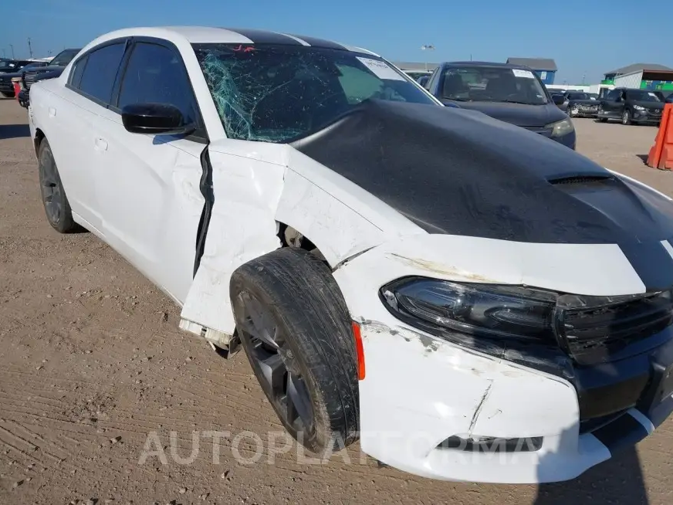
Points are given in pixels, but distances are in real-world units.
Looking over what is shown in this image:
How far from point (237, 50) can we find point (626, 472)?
2.63 metres

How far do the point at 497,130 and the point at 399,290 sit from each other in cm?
116

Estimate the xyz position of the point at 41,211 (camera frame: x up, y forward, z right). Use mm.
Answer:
(392, 5364, -2859)

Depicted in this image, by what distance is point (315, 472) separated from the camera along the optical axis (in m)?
2.13

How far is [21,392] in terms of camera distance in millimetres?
2543

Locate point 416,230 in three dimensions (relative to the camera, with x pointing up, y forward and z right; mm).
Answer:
(68, 1699, 246)

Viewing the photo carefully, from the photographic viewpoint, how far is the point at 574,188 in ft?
6.69

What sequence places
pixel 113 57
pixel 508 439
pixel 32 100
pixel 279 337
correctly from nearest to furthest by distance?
pixel 508 439
pixel 279 337
pixel 113 57
pixel 32 100

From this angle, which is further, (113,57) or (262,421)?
(113,57)

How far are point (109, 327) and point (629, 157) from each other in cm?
1066

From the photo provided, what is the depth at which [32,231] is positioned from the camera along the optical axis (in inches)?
187

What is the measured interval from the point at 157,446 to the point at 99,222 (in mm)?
1752

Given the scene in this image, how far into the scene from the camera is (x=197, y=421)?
238 centimetres

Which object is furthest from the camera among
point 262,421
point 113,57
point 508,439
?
point 113,57

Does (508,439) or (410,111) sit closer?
(508,439)

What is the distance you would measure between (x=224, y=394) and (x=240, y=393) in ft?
0.23

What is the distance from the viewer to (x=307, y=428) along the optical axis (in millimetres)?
2003

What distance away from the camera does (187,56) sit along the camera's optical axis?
279 centimetres

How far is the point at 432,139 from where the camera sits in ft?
7.18

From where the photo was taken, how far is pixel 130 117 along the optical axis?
2.45 meters

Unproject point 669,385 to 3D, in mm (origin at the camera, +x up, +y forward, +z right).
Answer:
(-440, 1819, 1101)

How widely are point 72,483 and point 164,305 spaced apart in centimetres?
152

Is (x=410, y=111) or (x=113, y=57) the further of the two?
(x=113, y=57)
